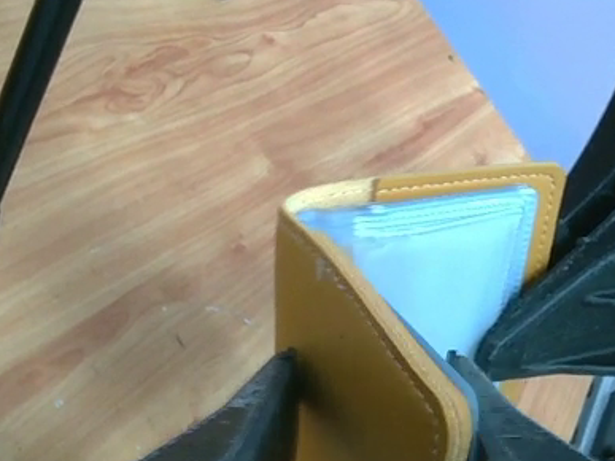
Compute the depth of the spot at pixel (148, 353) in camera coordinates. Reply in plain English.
Measured from the camera, the spot at pixel (148, 353) is 31.5 cm away.

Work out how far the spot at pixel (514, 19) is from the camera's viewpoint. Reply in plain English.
The spot at pixel (514, 19) lies at roughly 69.2 cm from the camera.

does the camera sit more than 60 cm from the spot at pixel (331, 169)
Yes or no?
No.

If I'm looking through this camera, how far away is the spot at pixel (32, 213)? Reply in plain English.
Seen from the camera, the spot at pixel (32, 213) lies at a depth of 31.5 cm.

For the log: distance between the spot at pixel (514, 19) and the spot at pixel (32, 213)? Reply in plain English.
From the spot at pixel (514, 19) to the spot at pixel (32, 213) it is 54.1 cm.

